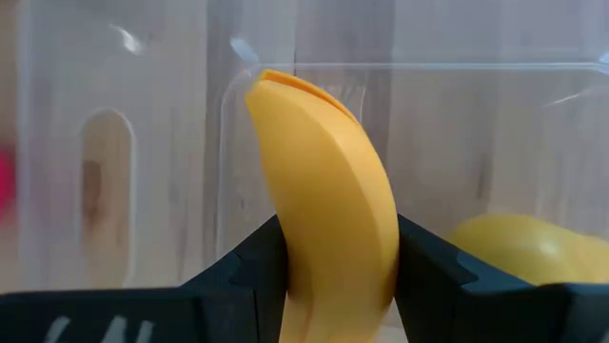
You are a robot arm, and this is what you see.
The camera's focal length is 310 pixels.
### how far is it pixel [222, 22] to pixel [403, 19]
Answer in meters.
roughly 0.086 meters

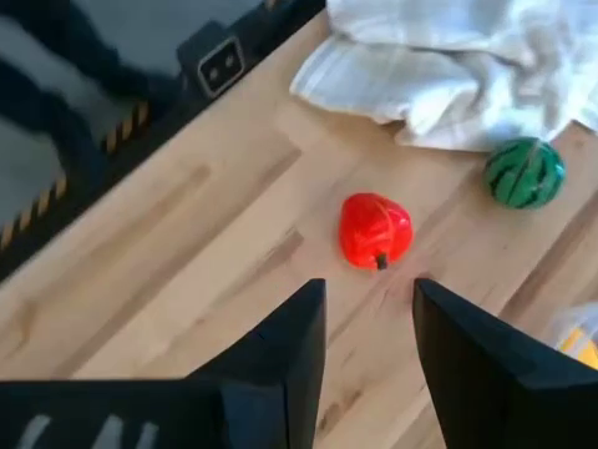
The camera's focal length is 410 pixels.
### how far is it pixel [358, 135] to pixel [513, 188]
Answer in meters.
roughly 0.148 meters

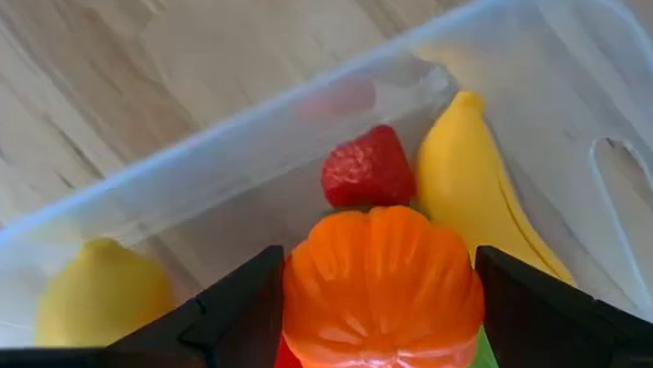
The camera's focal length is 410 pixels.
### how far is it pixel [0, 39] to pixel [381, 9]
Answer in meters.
roughly 0.143 meters

